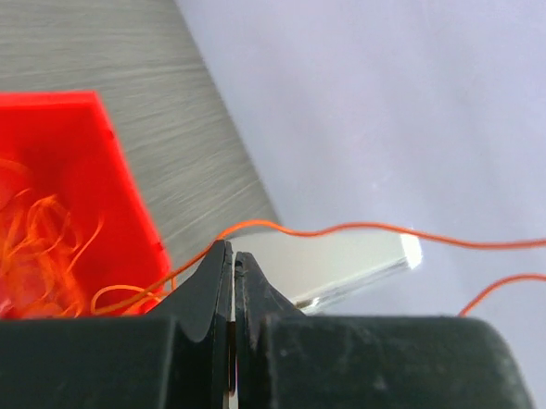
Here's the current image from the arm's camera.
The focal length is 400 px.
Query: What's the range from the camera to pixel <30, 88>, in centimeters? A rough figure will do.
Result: 31 cm
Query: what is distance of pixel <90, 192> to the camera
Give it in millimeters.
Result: 294 mm
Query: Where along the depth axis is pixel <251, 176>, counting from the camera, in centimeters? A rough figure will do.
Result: 55 cm
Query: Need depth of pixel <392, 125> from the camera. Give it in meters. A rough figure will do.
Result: 0.53 m
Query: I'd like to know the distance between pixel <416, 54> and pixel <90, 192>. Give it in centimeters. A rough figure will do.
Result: 40 cm
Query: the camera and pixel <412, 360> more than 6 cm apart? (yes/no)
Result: no
